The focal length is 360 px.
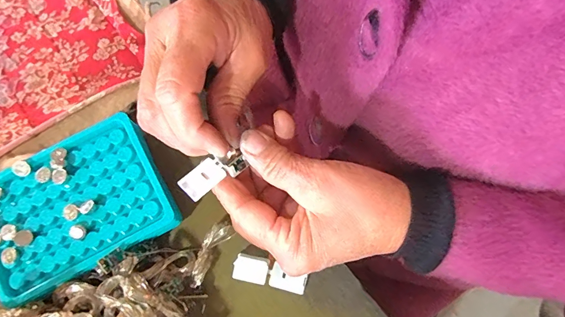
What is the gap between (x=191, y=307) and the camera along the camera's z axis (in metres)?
0.266

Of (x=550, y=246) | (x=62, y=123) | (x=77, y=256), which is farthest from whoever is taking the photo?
(x=62, y=123)

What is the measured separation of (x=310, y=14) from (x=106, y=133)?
0.177 metres

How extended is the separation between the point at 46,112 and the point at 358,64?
0.255m

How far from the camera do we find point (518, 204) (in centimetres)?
21.4

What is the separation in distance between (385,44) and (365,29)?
34mm

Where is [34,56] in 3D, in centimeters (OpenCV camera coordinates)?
(-21.8, -9.0, 31.6)

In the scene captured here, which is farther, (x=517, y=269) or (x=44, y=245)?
(x=44, y=245)

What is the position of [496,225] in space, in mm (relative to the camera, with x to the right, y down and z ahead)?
(120, 38, 208)

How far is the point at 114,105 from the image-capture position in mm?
299

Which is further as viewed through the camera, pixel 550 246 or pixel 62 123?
pixel 62 123

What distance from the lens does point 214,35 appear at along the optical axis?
207 millimetres

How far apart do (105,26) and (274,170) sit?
8.65 inches

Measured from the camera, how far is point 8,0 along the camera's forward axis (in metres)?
0.330

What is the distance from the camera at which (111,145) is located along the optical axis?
27.3 cm

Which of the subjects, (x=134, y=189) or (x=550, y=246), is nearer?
(x=550, y=246)

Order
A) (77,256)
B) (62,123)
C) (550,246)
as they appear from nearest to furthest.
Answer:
1. (550,246)
2. (77,256)
3. (62,123)

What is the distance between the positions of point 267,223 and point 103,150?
0.144m

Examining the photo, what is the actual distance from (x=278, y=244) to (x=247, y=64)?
11.4 cm

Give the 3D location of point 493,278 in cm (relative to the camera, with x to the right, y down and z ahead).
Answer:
(12.6, 7.2, 22.0)

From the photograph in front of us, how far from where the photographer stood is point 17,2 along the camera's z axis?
329 millimetres

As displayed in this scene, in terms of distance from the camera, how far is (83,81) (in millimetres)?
310

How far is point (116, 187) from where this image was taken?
265 millimetres
